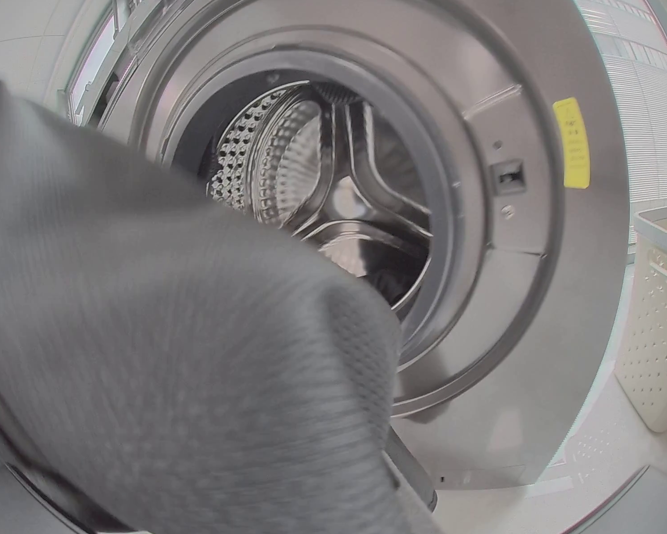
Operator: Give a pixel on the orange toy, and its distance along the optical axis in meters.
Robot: I'd need a view that shows the orange toy, and this one doesn't.
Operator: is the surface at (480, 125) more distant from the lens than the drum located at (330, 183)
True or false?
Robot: False.
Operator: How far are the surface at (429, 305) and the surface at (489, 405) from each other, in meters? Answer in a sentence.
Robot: That's roughly 0.13 m.
